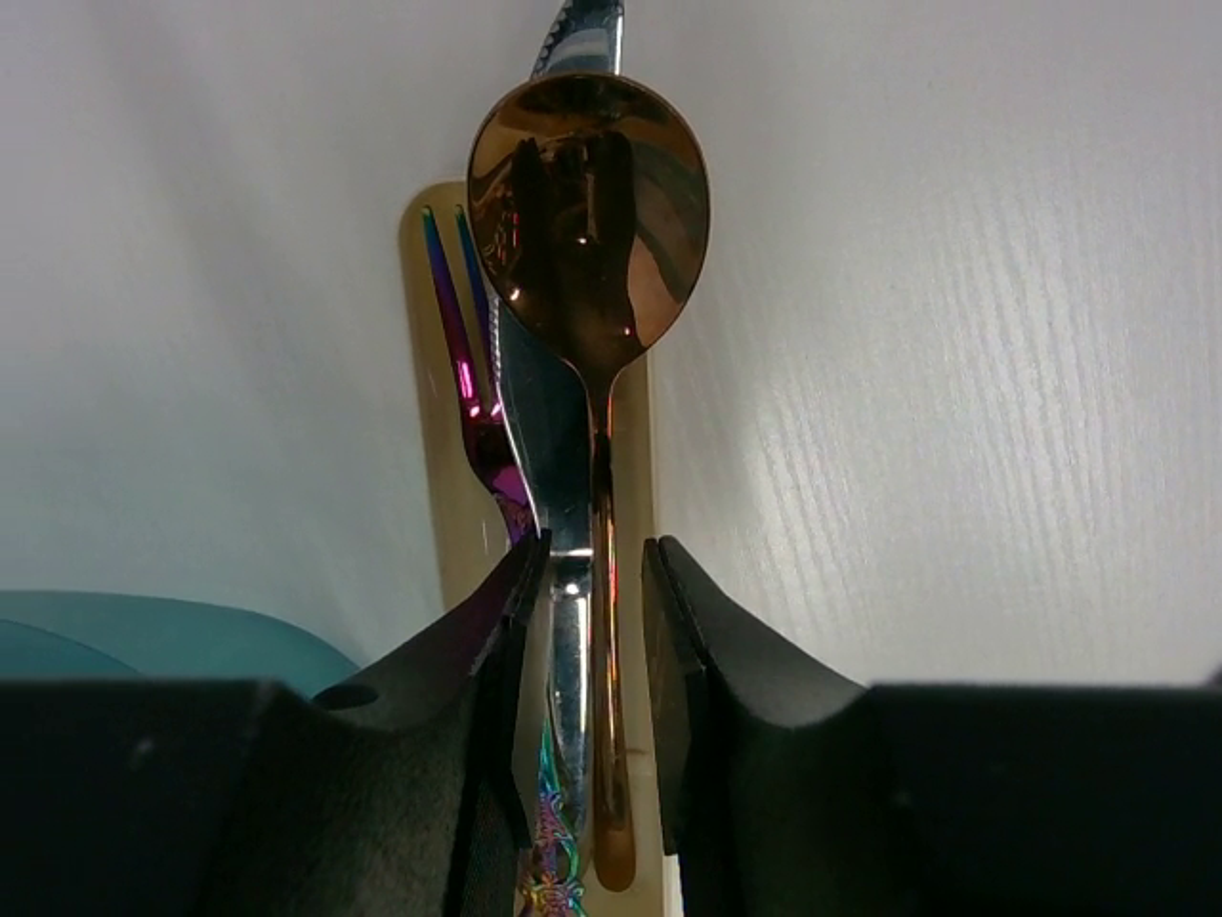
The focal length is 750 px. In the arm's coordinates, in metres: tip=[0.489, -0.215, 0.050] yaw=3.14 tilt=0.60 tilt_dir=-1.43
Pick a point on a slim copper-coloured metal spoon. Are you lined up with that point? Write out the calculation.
Slim copper-coloured metal spoon: at (587, 180)
Going straight down, the gripper lands at: (601, 535)
Error right in the image: about 0.001 m
Error up in the image: about 0.068 m
Image right, in the arm's axes = (cos(yaw), sin(yaw)) = (cos(3.14), sin(3.14)) = (-1.000, 0.002)
Image up, in the arm's axes = (-sin(yaw), cos(yaw)) = (-0.002, -1.000)
Move = error right * image right + error up * image up = 0.001 * (-1.000, 0.002) + 0.068 * (-0.002, -1.000) = (-0.001, -0.068) m
New position = tip + move = (0.489, -0.215) + (-0.001, -0.068) = (0.488, -0.283) m
Distance to move = sqrt((-0.001)^2 + (-0.068)^2) = 0.068 m
Lined up (within 0.02 m)? 0.068 >= 0.02, so no
